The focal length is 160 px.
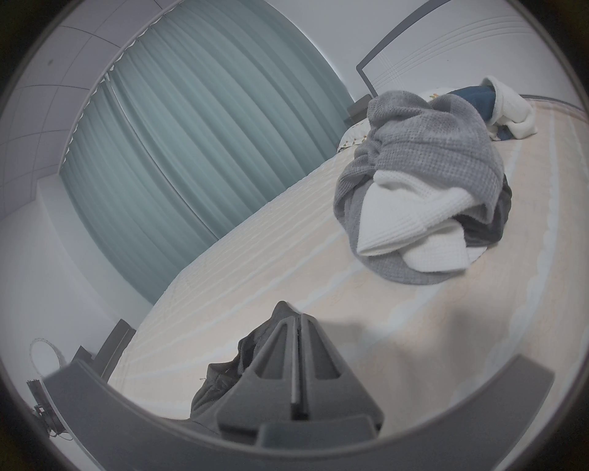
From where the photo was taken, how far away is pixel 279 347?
66 mm

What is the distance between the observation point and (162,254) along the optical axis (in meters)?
1.44

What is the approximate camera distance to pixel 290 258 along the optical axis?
27.8 cm

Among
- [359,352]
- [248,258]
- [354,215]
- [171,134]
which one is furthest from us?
[171,134]

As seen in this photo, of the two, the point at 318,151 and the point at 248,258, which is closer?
the point at 248,258

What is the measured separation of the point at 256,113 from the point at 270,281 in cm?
132.5

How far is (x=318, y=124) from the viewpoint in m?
1.15

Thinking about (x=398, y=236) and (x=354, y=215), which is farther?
(x=354, y=215)

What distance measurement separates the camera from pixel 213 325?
24.5 cm

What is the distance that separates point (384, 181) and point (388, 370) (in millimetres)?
145

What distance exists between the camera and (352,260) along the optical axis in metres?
0.18

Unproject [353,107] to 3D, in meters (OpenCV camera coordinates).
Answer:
(0.489, -1.048, 1.041)

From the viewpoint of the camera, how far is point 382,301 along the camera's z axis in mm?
122

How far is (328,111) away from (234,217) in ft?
4.06

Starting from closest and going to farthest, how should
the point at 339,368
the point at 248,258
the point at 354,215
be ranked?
the point at 339,368 < the point at 354,215 < the point at 248,258

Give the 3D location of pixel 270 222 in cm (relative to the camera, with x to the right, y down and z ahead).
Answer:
(-8.5, -4.8, 56.9)

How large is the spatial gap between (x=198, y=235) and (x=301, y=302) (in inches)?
60.57

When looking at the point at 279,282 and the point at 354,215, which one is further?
the point at 279,282

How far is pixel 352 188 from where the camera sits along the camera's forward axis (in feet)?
0.67

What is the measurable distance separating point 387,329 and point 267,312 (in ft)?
0.48

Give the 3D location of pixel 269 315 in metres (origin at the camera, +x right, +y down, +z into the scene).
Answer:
(-0.031, 0.104, 0.191)

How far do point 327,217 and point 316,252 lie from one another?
100 mm

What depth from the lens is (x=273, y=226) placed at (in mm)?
497
